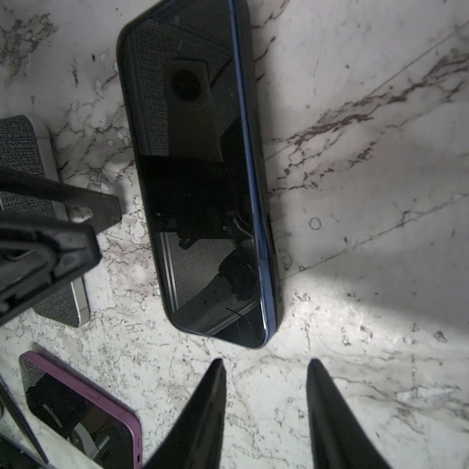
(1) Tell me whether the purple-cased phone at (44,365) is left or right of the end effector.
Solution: left
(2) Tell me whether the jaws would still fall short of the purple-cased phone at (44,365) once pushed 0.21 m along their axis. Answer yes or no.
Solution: no
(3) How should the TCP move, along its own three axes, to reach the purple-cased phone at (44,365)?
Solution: 0.200 m to the left, 0.125 m down, 0.099 m forward
